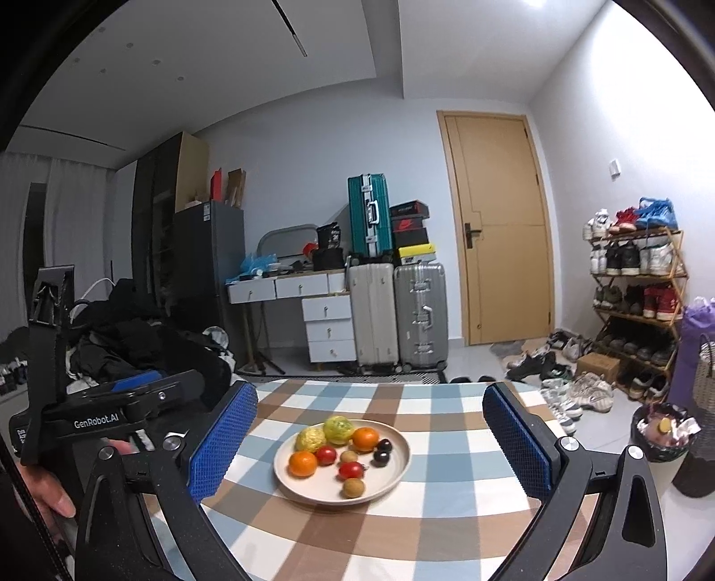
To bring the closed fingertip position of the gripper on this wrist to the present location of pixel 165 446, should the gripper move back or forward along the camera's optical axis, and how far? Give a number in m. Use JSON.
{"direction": "back", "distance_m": 0.069}

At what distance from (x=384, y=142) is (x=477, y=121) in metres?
1.109

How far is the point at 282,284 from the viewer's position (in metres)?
2.183

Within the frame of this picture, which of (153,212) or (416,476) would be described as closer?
(416,476)

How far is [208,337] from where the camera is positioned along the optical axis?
1173mm

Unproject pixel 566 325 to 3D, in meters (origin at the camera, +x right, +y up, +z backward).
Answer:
(2.202, -0.184, -2.504)

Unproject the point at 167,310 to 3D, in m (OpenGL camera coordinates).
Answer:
(-2.113, -0.017, -2.294)

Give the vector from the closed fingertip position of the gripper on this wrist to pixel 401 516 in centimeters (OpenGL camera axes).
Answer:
(3.7, -21.7, -13.3)

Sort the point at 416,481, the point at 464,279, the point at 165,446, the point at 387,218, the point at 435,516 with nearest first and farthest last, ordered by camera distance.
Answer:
1. the point at 165,446
2. the point at 435,516
3. the point at 416,481
4. the point at 387,218
5. the point at 464,279

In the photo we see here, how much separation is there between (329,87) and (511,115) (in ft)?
7.083

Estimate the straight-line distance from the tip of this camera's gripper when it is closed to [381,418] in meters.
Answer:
0.436

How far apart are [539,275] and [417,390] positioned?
2.697 m

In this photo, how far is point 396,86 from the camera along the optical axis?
2361mm

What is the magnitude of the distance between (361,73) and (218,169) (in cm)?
205.8

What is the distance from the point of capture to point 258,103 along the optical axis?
244.7cm

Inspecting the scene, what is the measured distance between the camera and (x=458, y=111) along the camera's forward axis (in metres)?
2.348

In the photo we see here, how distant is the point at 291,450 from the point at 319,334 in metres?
1.820

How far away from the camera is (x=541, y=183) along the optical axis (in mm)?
2411

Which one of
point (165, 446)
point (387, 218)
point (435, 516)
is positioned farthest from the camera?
point (387, 218)

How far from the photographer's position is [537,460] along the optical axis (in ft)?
0.209

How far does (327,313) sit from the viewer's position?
2.156 m

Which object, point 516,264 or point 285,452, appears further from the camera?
point 516,264

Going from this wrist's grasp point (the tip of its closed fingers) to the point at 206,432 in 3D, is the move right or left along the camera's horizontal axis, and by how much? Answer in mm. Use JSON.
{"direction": "left", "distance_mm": 55}

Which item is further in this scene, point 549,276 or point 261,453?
point 549,276

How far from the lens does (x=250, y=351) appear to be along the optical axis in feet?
8.189

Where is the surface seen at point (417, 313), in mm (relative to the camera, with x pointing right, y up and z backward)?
(361, -33, -2074)

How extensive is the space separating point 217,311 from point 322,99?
102.26 inches
